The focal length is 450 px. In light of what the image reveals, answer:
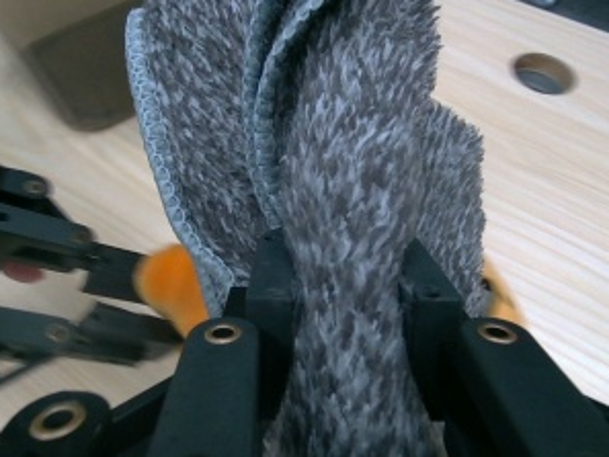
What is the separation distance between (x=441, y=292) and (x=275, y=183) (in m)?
0.041

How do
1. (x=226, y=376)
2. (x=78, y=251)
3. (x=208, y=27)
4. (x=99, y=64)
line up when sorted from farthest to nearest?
(x=99, y=64)
(x=78, y=251)
(x=208, y=27)
(x=226, y=376)

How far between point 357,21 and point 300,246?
0.049 meters

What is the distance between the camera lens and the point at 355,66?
90mm

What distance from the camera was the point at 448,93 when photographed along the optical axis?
338mm

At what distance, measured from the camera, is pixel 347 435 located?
0.068m

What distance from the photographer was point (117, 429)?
0.200 feet

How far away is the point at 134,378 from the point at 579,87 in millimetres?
373

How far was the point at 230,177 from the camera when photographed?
10.4 centimetres

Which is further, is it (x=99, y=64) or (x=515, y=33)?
(x=515, y=33)

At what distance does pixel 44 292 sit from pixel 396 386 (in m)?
0.234

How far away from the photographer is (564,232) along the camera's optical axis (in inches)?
10.89

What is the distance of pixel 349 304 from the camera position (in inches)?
2.97

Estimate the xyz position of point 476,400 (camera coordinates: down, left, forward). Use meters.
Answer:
(0.024, -0.024, 0.062)

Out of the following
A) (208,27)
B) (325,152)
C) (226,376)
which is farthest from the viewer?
(208,27)

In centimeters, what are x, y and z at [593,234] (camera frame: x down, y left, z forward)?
(0.4, -17.8, 27.7)

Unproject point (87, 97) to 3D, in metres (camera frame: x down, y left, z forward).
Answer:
(-0.094, 0.155, 0.315)

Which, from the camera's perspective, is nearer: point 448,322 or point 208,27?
point 448,322

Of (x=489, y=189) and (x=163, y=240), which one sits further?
(x=489, y=189)

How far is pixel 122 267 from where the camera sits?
0.582 ft

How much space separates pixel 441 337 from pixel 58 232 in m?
0.147

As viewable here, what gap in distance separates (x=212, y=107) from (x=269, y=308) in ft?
0.187

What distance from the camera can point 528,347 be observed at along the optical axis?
0.067 metres
